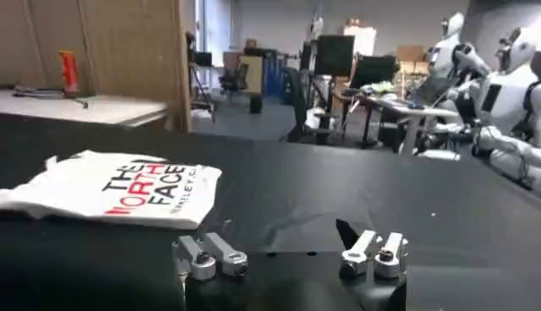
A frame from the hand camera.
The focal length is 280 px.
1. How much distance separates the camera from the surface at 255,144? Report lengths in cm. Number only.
78.8
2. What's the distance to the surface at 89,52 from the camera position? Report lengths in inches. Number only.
62.3
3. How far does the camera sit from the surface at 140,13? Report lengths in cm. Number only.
149.6
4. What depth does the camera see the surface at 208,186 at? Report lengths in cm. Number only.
46.1
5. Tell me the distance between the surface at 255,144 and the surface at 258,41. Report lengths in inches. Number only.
261.5
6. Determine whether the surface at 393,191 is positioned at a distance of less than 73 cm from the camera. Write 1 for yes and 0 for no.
1
